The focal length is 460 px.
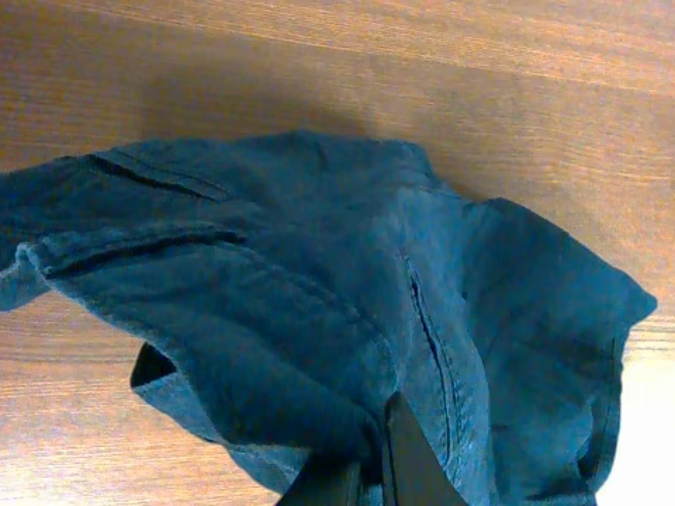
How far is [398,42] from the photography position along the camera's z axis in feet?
1.359

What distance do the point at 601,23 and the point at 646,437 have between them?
43.6 cm

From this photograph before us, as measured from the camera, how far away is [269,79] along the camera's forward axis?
39.3 cm

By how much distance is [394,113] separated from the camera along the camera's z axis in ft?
1.347

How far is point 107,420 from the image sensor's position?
0.359 meters

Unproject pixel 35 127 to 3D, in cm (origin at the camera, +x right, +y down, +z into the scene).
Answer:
(-22.5, -9.4, 36.1)

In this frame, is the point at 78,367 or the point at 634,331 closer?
the point at 78,367

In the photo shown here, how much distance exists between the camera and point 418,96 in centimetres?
41.5

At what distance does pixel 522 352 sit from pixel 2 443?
42.0cm

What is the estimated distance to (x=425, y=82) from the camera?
41.7 centimetres

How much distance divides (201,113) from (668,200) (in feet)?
1.562

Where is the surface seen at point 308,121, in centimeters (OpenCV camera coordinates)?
(-2.4, -11.3, 39.6)

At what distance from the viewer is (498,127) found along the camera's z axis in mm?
428

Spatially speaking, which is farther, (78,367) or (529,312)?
(529,312)

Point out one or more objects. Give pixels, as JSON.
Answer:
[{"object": "navy fabric", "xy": [349, 267]}]

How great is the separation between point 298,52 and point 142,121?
5.54 inches

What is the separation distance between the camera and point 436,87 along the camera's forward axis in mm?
418
